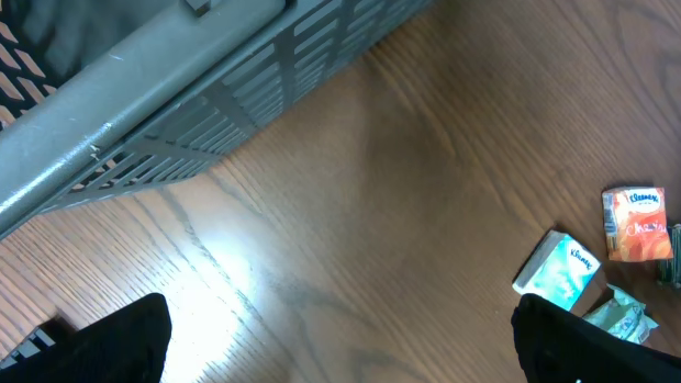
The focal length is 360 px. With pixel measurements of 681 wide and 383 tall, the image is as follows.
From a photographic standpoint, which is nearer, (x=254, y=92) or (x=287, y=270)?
(x=254, y=92)

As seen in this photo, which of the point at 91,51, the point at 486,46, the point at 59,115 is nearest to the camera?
the point at 59,115

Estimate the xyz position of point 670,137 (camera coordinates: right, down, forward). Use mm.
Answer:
(365, -60, 392)

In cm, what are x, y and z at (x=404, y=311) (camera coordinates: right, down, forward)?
(6.5, 12.1, 36.1)

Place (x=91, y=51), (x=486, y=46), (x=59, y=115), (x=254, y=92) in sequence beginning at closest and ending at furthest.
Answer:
(x=59, y=115), (x=254, y=92), (x=91, y=51), (x=486, y=46)

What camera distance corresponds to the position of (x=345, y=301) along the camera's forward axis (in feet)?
1.167

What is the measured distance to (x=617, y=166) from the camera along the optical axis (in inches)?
15.19

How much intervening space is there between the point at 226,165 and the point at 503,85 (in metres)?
0.296

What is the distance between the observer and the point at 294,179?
1.153 feet

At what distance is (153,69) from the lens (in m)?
0.108

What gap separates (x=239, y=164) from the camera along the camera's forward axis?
0.346 meters

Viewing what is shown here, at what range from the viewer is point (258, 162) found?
34.8 centimetres

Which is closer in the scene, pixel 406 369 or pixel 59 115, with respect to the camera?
pixel 59 115

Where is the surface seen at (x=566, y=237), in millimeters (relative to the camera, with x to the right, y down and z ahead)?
(222, 45, 350)

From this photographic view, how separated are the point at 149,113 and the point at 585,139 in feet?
1.390

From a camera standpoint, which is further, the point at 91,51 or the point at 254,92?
the point at 91,51

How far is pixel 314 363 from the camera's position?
0.352 meters

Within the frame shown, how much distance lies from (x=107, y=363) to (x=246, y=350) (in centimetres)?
29.8

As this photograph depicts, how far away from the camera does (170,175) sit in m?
0.257

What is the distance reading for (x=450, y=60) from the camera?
369 millimetres

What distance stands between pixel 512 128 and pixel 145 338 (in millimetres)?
381

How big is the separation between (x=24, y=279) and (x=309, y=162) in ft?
0.936

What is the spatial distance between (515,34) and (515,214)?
0.191 m
